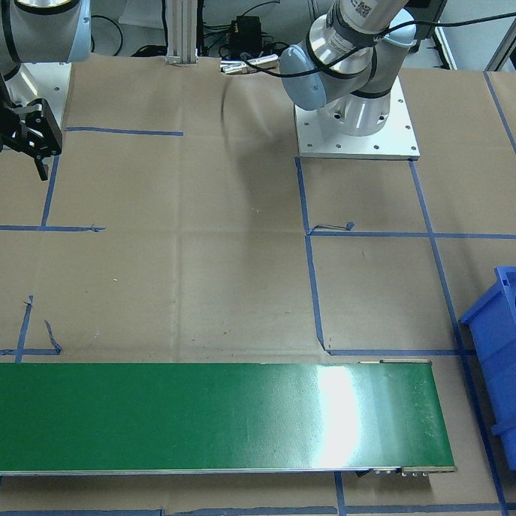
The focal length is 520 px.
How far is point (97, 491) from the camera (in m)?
0.744
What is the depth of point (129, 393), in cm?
74.8
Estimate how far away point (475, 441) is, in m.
0.805
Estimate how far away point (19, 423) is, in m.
0.719
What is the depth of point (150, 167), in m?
1.039
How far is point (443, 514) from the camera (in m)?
0.751
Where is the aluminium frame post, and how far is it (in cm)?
(182, 15), 108.9 cm
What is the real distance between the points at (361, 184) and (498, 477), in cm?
56.9
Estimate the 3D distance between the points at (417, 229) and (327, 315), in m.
0.267
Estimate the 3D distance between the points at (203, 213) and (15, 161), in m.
0.392
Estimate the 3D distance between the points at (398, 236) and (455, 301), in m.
0.158
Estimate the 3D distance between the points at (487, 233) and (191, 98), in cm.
66.8
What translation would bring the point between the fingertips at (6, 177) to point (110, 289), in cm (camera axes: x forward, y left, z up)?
28.4, -6.5, -14.1
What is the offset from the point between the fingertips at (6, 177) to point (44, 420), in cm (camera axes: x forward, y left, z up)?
10.2, -1.2, -31.7
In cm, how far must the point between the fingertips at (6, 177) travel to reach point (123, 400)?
34.0
